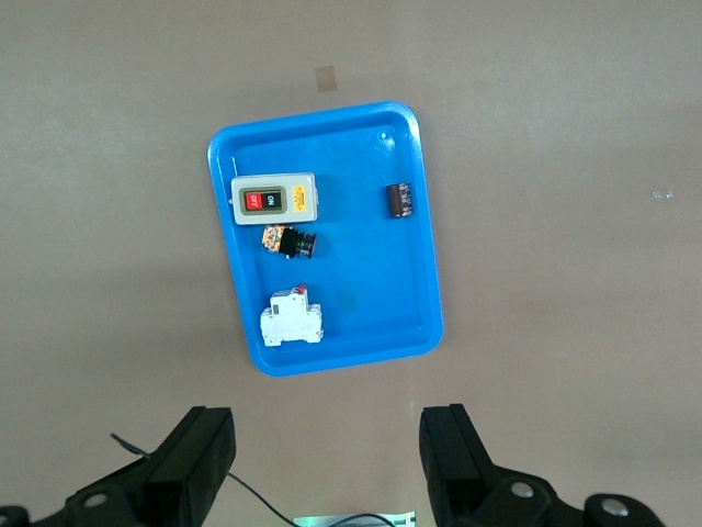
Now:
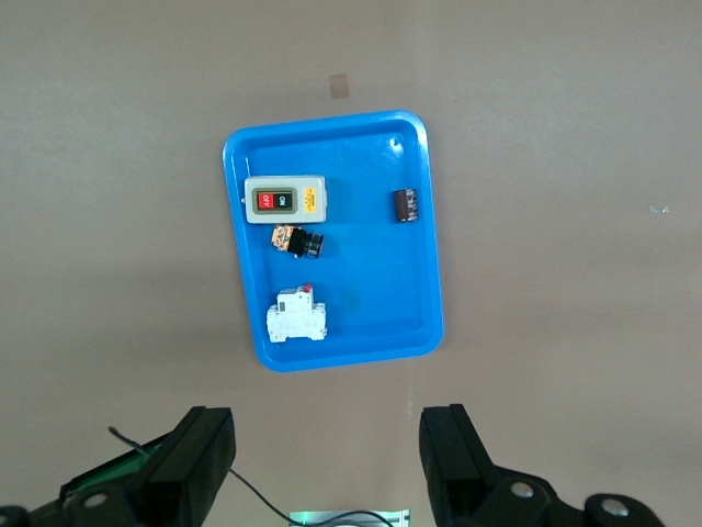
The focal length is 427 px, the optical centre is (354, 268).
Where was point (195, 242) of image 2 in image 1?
[184, 246]
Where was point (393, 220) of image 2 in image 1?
[387, 215]
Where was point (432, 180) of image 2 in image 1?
[426, 173]
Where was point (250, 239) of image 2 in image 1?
[240, 241]
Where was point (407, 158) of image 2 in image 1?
[399, 151]
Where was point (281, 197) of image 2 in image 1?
[269, 196]
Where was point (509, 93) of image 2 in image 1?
[503, 80]
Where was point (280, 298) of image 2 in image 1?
[273, 300]
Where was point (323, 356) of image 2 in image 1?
[320, 358]
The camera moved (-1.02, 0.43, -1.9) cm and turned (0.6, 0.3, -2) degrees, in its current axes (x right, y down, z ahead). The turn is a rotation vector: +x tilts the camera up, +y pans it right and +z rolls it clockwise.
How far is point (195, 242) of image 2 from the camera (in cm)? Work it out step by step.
In image 1: (184, 246)
Lens distortion: small
With the camera's turn undone = (184, 246) rotated by (-0.6, -0.3, 2) degrees = (182, 244)
Shift in x = 182 - 195 = -13 px
Pixels from centre = 182 - 354 = -172 px
Depth = (focal length × move right - pixels from centre × move ahead) / shift = (427 × (-1.02) - (-172) × (-1.9)) / (-13) = (-435.54 - 326.8) / (-13) = -762.34 / (-13) = 58.6 cm
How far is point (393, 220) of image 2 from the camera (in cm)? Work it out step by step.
In image 1: (387, 215)
Lens distortion: small
With the camera's turn undone = (387, 215) rotated by (-0.6, -0.3, 2) degrees = (386, 221)
Shift in x = 386 - 393 = -7 px, too small to triangulate
Depth by eye ≈ 59.2 cm
